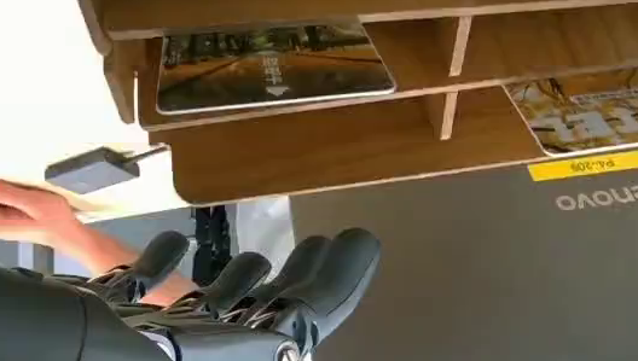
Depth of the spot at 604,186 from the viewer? The depth is 32.0 cm.
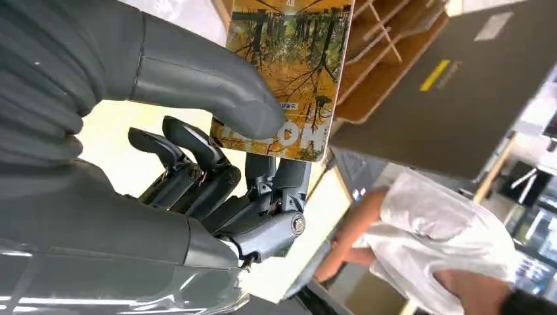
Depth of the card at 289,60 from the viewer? The depth is 12.2 cm.
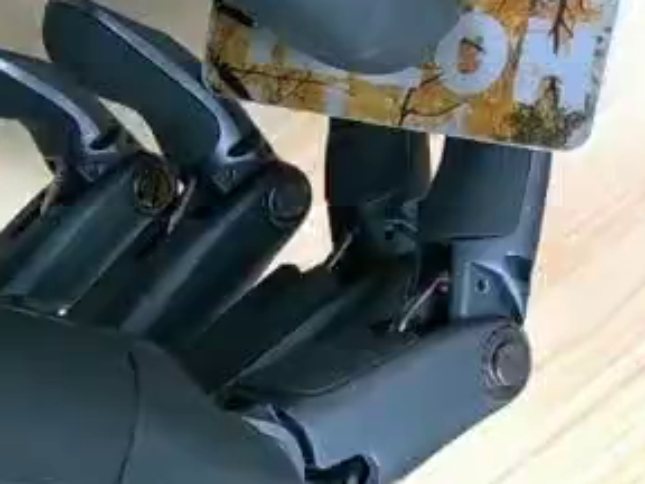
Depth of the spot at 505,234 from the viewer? The depth is 13.1 cm.
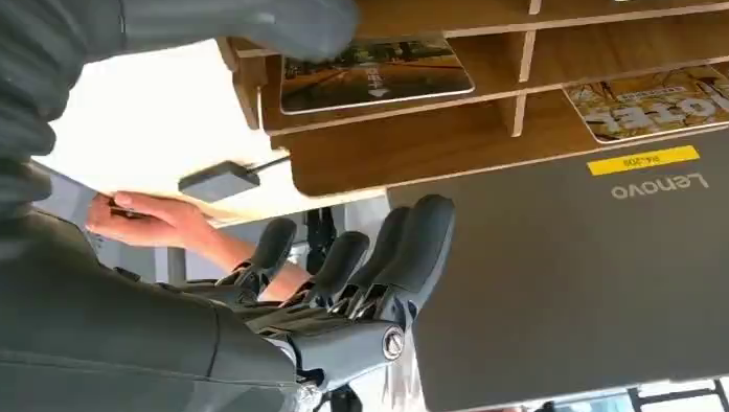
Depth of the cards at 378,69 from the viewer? The depth is 13.6 cm.
